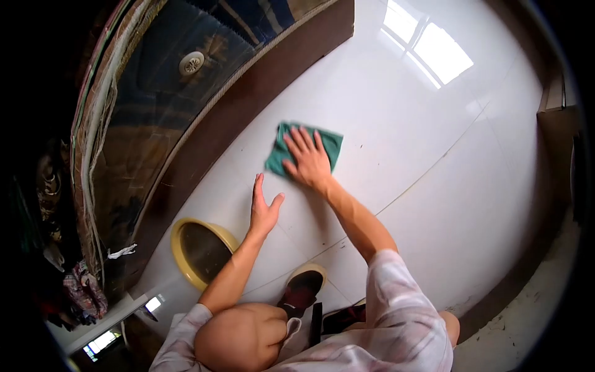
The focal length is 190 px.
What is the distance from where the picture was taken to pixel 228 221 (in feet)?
1.99

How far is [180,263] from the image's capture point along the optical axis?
61.3 centimetres

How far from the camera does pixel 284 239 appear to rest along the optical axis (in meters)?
0.60

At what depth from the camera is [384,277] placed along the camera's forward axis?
0.27 m

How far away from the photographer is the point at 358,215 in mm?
392

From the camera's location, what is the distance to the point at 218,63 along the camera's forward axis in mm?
228

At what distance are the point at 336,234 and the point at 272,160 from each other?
29.3cm

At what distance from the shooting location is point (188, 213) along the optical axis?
668 mm

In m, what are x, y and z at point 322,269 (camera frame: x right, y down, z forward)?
(0.081, 0.286, 0.553)

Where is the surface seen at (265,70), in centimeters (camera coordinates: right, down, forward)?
(-8.1, -27.5, 42.2)

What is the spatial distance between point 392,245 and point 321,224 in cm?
24.5

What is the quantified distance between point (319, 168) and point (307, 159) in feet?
0.15

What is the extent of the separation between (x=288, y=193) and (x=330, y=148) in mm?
183

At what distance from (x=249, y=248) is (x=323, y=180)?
0.800 feet

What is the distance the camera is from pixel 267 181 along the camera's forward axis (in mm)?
584

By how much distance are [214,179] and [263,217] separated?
0.31 meters

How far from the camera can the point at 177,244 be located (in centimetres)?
60.2

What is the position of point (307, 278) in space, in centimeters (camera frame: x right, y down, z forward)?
(3.4, 32.5, 56.2)
